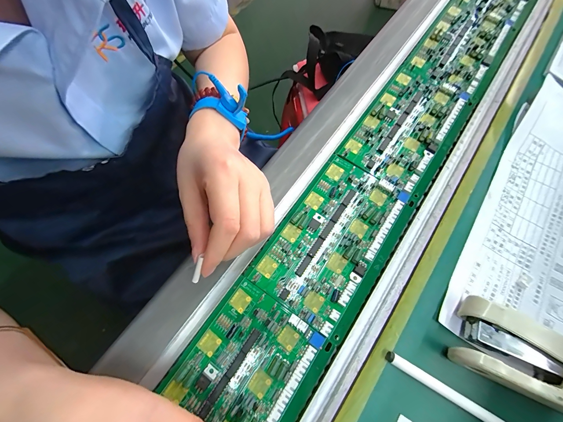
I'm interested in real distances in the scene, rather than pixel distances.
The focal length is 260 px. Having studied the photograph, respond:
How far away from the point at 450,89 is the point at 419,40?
9.0 centimetres

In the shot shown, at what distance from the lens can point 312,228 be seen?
24.2 centimetres

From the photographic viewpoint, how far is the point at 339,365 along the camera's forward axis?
20.0 centimetres

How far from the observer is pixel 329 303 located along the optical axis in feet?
0.722

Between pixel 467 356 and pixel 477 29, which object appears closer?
pixel 467 356

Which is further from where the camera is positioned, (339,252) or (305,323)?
(339,252)

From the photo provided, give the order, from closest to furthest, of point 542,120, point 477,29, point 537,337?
point 537,337 < point 542,120 < point 477,29

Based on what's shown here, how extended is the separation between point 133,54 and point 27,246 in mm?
305

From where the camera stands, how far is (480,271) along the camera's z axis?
22.4cm

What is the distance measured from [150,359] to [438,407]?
0.713ft

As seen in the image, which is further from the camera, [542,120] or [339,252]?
[542,120]

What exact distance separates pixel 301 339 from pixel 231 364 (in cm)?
5.9

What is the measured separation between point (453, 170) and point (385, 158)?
0.068 m

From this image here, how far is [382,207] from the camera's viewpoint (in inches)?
9.94

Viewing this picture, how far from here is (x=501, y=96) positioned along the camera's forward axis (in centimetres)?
28.8

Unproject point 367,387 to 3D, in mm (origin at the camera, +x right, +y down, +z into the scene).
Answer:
(63, 129, 188)

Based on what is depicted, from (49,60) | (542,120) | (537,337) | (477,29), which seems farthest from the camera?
(477,29)

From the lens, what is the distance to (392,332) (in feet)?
0.654

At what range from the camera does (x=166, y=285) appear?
218 mm

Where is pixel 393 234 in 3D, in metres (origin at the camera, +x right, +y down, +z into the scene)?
(0.106, 0.022, 0.243)

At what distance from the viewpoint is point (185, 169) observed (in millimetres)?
194

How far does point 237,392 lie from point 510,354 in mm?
203

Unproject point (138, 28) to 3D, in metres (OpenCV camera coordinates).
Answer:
(-0.111, -0.143, 0.200)
